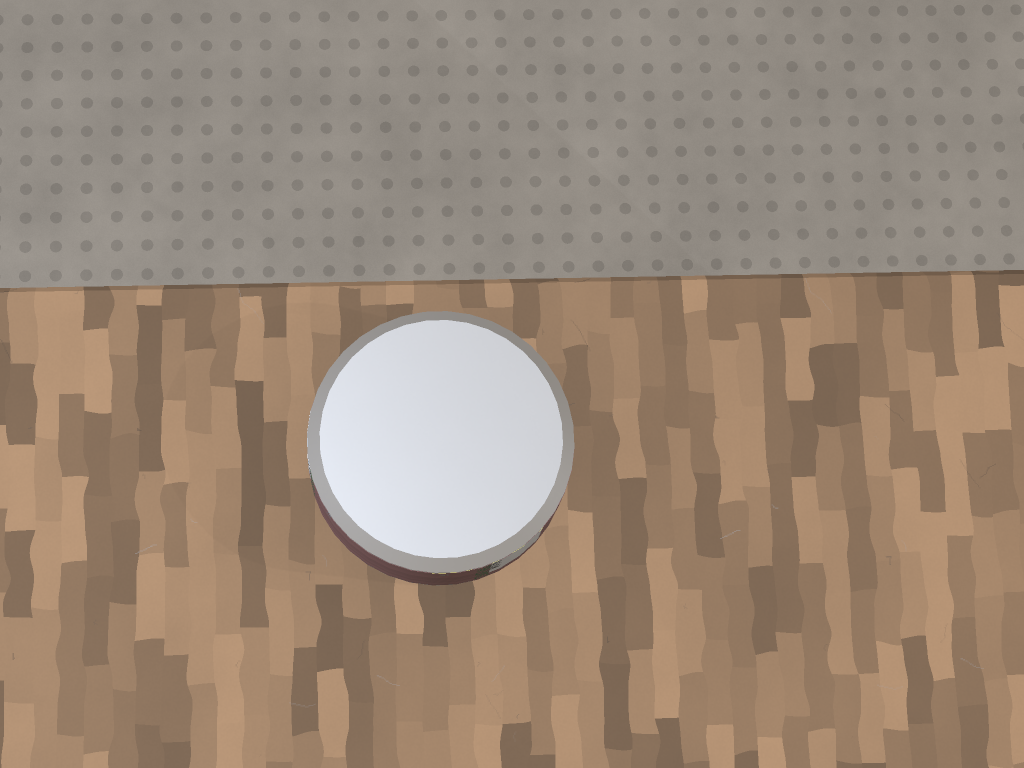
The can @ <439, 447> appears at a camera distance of 763 mm.
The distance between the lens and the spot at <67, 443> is 791 mm.
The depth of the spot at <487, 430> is 765 mm.
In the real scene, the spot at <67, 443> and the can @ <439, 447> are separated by 126 mm, point to point.
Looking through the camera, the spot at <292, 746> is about 773 mm away.
